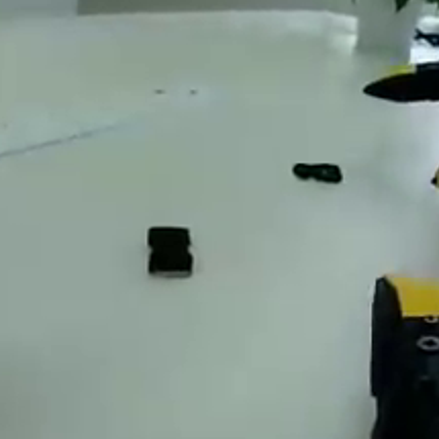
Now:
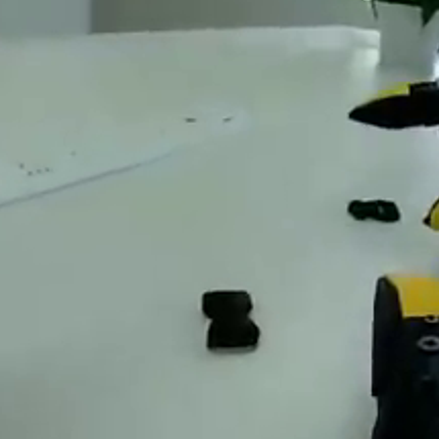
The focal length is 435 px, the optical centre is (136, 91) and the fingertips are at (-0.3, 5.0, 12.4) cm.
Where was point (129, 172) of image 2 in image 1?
[106, 133]
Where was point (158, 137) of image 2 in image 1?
[136, 107]
